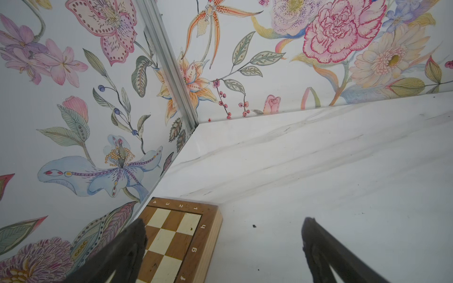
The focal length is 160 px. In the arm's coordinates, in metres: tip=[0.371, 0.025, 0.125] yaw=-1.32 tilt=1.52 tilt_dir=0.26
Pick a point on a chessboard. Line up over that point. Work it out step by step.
Chessboard: pixel (181, 235)
Spot straight below the gripper: below the picture
Error right in the picture ≈ -0.077 m
Error up in the picture ≈ 0.057 m
Picture right, in the arm's axes = (cos(yaw), sin(yaw)) = (cos(-1.32), sin(-1.32)) = (0.248, -0.969)
Picture up, in the arm's axes = (-sin(yaw), cos(yaw)) = (0.969, 0.248)
Move = error right · picture right + error up · picture up = -0.077 · (0.248, -0.969) + 0.057 · (0.969, 0.248) = (0.036, 0.089) m
Goal = tip + move = (0.371, 0.025) + (0.036, 0.089) = (0.407, 0.114) m
Length of the move = √(0.036² + 0.089²) = 0.096 m
Lined up before the move (within 0.02 m)? 0.096 ≥ 0.02, so no
